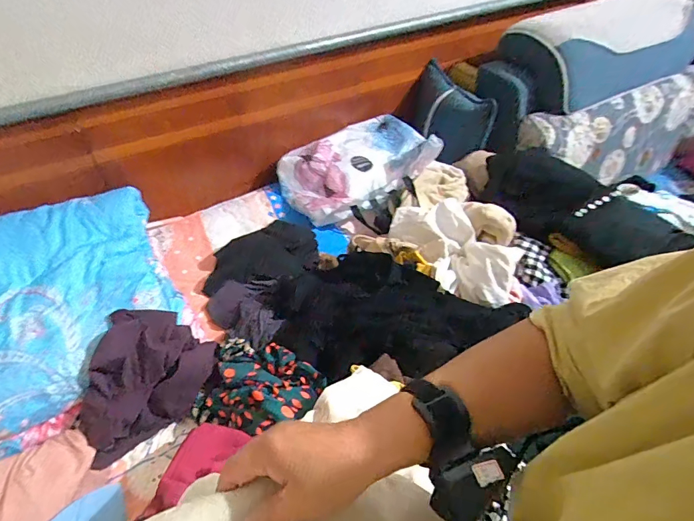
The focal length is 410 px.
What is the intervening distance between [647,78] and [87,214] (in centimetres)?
155.4

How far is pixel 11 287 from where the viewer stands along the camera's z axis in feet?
2.532

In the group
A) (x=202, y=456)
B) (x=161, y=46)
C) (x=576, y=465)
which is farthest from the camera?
(x=161, y=46)

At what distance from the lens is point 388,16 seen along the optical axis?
1.260 meters

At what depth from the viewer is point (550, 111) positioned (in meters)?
1.203

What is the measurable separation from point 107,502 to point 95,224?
0.587 m

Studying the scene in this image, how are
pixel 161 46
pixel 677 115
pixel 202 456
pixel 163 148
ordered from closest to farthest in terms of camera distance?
pixel 202 456, pixel 161 46, pixel 163 148, pixel 677 115

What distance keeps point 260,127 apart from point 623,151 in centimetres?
108.3

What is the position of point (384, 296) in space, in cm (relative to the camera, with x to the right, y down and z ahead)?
(7.5, 7.6, 88.4)

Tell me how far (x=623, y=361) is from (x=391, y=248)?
698mm

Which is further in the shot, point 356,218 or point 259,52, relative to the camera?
point 356,218

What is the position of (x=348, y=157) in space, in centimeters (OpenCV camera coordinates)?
(-0.2, -30.6, 120.6)

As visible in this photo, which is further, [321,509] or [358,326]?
[358,326]

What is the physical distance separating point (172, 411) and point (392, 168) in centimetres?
86.4

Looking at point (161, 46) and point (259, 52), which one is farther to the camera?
point (259, 52)

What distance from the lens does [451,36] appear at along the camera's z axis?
123.0 cm

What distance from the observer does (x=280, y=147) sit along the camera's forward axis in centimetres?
122.5

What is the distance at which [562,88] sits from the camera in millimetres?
1158

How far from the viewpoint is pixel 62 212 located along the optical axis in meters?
0.895

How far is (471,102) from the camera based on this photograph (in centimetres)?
118.5

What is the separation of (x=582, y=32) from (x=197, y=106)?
1066 mm

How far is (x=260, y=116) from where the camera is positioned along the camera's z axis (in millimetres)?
1103

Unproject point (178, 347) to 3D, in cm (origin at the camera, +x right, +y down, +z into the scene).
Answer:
(-35.8, 18.5, 82.7)
